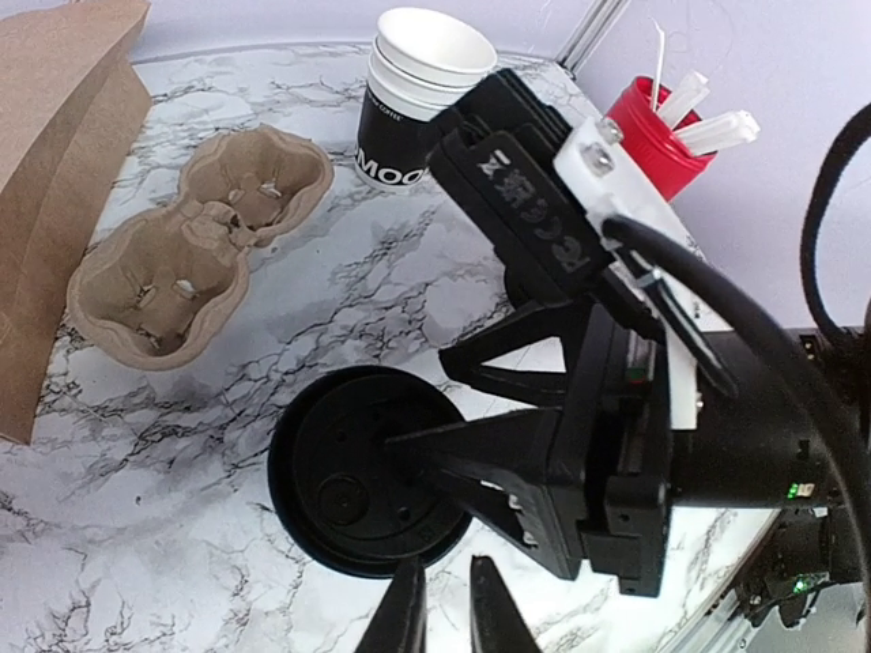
Q: Operator question: how far should I jog the arm left/right and up/down to center on the red holder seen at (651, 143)? Measure in millimetres.
A: right: 177, then up: 94
Q: How much more forward travel do the fingers need to be level with the red holder? Measure in millimetres. Just the number.
A: 323
